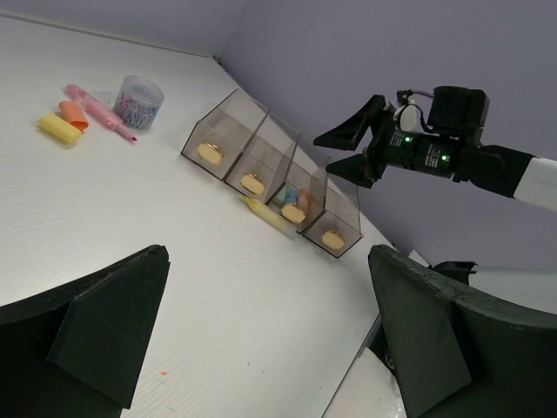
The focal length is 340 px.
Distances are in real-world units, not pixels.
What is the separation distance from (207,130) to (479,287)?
1.421 ft

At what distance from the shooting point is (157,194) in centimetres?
43.9

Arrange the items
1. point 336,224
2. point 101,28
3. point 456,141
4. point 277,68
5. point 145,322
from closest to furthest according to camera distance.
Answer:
point 145,322
point 456,141
point 336,224
point 101,28
point 277,68

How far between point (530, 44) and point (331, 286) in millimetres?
562

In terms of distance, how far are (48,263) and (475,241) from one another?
0.760m

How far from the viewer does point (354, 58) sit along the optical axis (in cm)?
76.4

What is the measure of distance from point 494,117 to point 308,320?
0.545m

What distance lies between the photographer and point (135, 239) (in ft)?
1.225

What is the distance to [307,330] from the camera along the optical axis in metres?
0.435

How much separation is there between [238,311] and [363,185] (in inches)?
12.25

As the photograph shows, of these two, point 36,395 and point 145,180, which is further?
point 145,180

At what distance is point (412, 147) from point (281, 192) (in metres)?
0.203

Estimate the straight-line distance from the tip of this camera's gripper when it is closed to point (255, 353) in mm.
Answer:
257

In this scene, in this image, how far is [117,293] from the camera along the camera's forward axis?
0.106 metres

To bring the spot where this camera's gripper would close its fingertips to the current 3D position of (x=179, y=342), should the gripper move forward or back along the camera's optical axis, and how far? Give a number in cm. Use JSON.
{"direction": "forward", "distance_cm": 17.6}

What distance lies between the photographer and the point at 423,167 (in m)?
0.483

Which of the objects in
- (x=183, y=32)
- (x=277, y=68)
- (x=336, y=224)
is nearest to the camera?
(x=336, y=224)

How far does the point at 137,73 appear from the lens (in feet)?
1.995

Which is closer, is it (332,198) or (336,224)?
(336,224)

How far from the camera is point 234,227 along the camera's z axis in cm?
48.5

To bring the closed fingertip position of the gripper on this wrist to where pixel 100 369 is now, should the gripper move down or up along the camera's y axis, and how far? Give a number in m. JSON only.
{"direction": "down", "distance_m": 0.028}

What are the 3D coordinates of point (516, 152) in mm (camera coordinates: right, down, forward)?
(284, -74, 406)

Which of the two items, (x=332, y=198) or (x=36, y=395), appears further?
(x=332, y=198)

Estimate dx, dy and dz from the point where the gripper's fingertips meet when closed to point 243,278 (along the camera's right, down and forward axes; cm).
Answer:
(-4.2, 6.5, 28.0)

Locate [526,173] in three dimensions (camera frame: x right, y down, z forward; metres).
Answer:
(0.293, -0.048, 0.402)

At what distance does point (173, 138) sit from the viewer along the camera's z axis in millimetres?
541

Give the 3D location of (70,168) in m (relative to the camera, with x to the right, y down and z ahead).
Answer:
(-0.240, -0.052, 0.384)
